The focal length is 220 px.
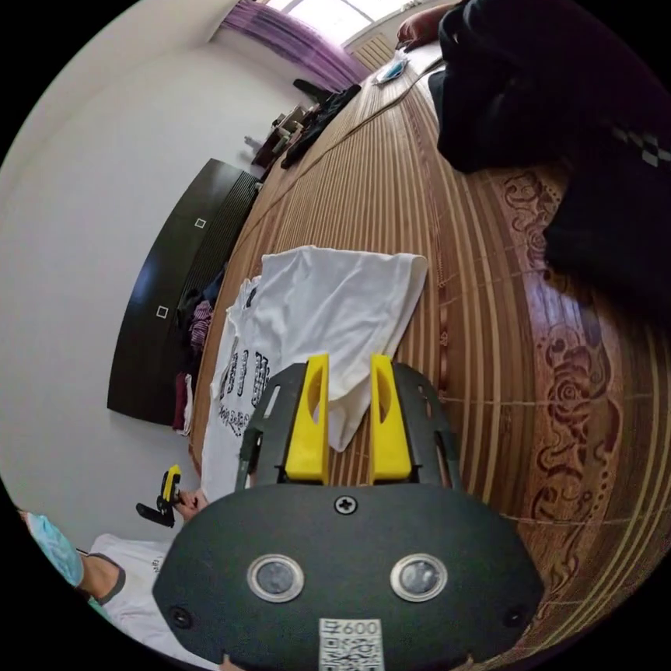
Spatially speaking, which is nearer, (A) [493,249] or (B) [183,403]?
(A) [493,249]

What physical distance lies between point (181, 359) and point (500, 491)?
1881 millimetres

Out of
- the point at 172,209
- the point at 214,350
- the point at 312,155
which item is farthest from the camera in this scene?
the point at 172,209

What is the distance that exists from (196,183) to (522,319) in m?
2.527

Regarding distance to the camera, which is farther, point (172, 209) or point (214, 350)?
point (172, 209)

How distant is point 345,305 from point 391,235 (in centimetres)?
10.9

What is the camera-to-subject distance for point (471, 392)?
133 millimetres

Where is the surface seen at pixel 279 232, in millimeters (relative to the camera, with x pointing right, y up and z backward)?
(-176, 318, -625)

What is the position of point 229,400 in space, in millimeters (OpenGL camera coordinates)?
(-302, -183, -572)

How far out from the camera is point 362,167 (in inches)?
14.43

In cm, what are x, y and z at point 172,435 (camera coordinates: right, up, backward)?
(-125.3, -76.6, -132.2)

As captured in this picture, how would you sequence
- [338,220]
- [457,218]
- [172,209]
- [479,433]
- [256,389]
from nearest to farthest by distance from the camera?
[479,433] → [457,218] → [338,220] → [256,389] → [172,209]

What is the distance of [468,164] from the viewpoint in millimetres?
155

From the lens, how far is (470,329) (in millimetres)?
145

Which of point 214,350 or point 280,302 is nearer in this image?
point 280,302

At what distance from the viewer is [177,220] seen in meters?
1.478

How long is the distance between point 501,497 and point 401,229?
0.281m

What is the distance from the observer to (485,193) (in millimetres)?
145

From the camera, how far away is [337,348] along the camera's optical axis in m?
0.276

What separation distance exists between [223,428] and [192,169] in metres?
2.481

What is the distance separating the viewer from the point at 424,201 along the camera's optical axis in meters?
0.223

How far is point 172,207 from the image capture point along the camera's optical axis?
4.905 ft

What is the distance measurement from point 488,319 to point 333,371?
182 mm
